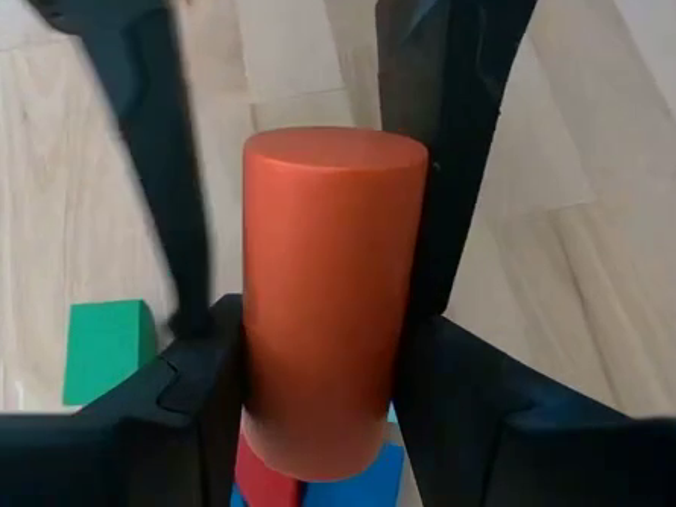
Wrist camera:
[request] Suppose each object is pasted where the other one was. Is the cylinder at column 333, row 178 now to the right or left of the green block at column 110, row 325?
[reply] left
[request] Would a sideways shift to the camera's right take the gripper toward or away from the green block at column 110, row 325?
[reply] away from
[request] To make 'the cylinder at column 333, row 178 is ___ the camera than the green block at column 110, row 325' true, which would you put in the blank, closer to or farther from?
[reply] closer to
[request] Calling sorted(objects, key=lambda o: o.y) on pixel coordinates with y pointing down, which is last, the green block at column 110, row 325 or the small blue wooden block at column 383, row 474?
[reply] the small blue wooden block
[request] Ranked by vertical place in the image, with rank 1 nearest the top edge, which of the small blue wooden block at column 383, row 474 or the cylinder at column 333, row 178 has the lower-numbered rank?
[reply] the cylinder
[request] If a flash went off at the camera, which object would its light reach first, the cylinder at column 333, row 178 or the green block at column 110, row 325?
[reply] the cylinder
